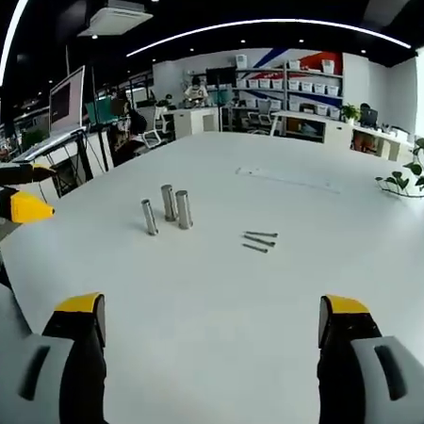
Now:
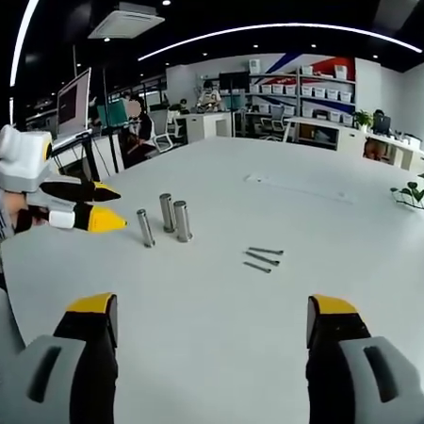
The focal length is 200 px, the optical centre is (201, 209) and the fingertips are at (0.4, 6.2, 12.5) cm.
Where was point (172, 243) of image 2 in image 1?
[174, 231]
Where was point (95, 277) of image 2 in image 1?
[102, 268]
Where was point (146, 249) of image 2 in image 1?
[149, 237]
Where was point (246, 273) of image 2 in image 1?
[244, 255]
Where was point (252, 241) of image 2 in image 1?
[248, 226]
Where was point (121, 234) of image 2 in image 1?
[123, 223]
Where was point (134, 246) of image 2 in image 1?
[137, 235]
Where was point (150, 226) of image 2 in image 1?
[153, 215]
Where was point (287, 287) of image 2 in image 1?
[284, 267]
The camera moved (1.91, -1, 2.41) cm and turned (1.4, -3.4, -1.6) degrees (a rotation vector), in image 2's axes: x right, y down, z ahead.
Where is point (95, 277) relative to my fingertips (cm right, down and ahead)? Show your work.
In image 1: (102, 268)
Lens distortion: too large to triangulate
Depth by eye: about 25.1 cm
Right of the camera: about -15.5 cm
Down from the camera: about 9.9 cm
From the fingertips = (right, down, depth) - fingertips = (-15.5, 9.9, 25.1) - (0.4, 6.2, 12.5) = (-15.9, 3.7, 12.6) cm
Between the fingers? no
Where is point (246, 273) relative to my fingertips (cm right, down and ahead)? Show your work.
In image 1: (244, 255)
Lens distortion: too large to triangulate
Depth by eye: about 24.8 cm
Right of the camera: about 5.8 cm
Down from the camera: about 8.3 cm
From the fingertips = (right, down, depth) - fingertips = (5.8, 8.3, 24.8) - (0.4, 6.2, 12.5) = (5.4, 2.1, 12.3) cm
Between the fingers? no
